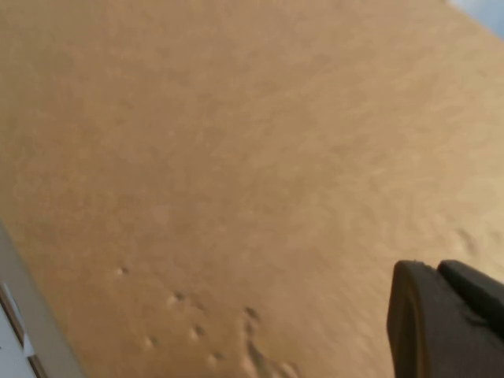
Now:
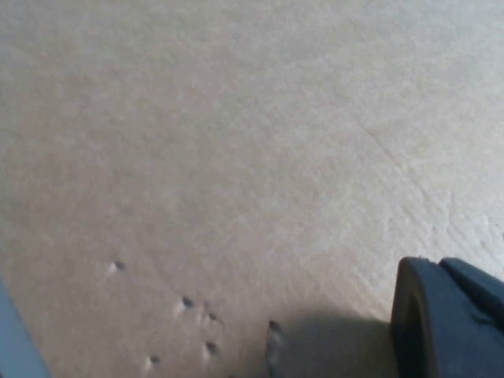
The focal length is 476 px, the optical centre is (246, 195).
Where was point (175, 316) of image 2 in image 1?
[168, 307]
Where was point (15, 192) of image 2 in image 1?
[43, 219]
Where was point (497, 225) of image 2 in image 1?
[451, 221]
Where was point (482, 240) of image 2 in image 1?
[435, 235]
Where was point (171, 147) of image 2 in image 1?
[163, 175]
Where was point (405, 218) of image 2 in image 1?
[365, 220]
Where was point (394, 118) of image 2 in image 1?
[357, 135]
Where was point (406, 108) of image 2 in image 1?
[369, 126]
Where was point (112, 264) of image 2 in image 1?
[118, 269]
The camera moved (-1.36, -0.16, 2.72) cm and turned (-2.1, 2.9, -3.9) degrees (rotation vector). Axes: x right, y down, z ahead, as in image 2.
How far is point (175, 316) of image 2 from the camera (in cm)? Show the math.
Match in image 1: (168, 307)
Lens distortion: small
Corrected for the turn = (168, 307) rotated by (2.1, -2.9, 3.9) degrees = (137, 283)
Shift in x = 137 - 175 = -38 px
Pixels from centre = 137 - 246 = -109 px
Depth = (focal length × move right - pixels from centre × move ahead) / shift = (476 × (-1.36) - (-109) × 2.72) / (-38) = (-647.36 - (-296.48)) / (-38) = -350.88 / (-38) = 9.2 cm
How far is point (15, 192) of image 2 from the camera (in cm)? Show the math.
Match in image 1: (43, 219)
Lens distortion: small
Corrected for the turn = (43, 219) rotated by (2.1, -2.9, 3.9) degrees = (13, 187)
Shift in y = 187 - 192 = -5 px, too small to triangulate
Depth ≈ 9.7 cm
